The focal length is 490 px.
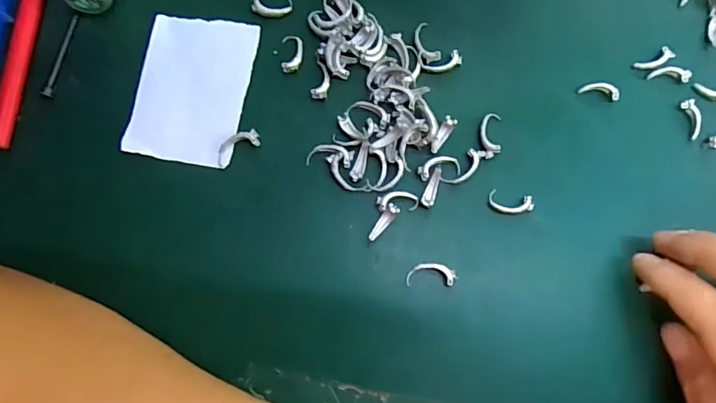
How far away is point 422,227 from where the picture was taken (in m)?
0.237

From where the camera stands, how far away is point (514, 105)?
24.9cm

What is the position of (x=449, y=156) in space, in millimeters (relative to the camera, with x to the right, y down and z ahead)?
(45, -22, 242)

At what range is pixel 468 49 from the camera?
0.254 meters

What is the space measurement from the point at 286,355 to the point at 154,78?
0.151 m

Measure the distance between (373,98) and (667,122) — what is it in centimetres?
15.1

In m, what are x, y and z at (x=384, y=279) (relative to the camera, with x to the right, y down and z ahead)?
(0.013, 0.037, 0.234)

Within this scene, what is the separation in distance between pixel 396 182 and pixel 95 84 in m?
0.158

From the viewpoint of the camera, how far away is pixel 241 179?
0.809ft

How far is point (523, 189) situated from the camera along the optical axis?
24.0cm

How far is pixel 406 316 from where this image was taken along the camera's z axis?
23.2cm

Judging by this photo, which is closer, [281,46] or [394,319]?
[394,319]

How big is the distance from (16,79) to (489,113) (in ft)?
0.766

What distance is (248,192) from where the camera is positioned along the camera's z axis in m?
0.245

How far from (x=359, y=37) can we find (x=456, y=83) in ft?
0.180

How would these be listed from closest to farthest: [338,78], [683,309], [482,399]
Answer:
[683,309] < [482,399] < [338,78]

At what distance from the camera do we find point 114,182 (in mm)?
248

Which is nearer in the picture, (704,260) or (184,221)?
(704,260)

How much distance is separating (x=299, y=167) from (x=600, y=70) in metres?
0.163

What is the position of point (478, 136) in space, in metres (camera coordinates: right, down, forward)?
(0.060, -0.033, 0.244)

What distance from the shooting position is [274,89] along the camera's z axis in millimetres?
252

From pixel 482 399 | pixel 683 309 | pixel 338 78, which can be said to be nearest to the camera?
pixel 683 309
